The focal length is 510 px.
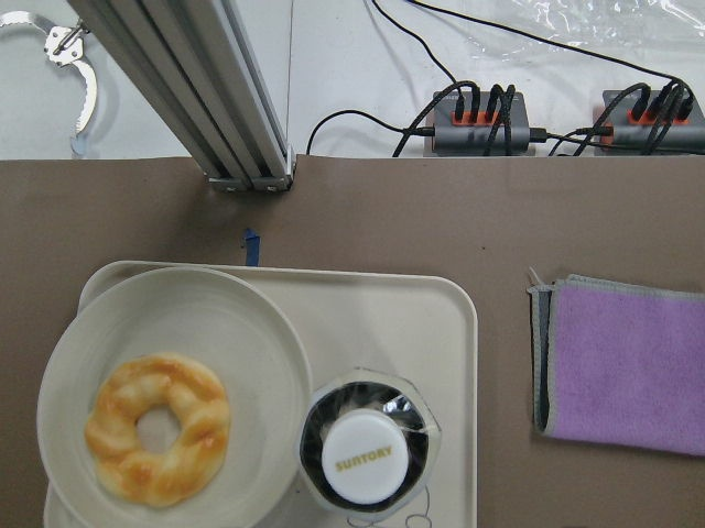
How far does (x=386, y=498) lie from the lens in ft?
0.569

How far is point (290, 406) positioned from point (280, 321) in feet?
0.206

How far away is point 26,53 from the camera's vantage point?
58.7cm

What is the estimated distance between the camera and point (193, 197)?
16.72 inches

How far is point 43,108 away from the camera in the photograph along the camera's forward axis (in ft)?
1.864

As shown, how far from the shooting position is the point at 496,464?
0.370 metres

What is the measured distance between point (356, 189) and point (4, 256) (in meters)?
0.296

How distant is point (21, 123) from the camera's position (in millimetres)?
565

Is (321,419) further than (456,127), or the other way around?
(456,127)

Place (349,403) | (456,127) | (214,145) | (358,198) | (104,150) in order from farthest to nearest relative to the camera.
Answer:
(104,150) > (456,127) > (358,198) > (214,145) > (349,403)

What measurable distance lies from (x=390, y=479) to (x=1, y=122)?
2.001 feet

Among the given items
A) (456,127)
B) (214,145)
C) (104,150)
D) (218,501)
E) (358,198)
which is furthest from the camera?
(104,150)

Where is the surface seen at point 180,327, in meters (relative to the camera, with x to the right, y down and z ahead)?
(-0.134, 0.050, 0.393)

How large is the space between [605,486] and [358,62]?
1.535 ft

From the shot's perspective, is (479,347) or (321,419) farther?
(479,347)

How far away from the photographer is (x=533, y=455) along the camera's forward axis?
370 millimetres

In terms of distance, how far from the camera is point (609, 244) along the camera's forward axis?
403mm

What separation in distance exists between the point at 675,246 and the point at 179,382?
1.284 feet

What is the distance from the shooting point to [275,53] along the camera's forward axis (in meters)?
0.572

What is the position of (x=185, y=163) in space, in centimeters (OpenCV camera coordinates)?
(-14.2, -8.4, 43.1)

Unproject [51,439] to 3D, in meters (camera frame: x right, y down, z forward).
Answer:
(-0.215, 0.126, 0.361)

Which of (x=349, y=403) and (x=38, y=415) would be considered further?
(x=38, y=415)

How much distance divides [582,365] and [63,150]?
1.804 ft
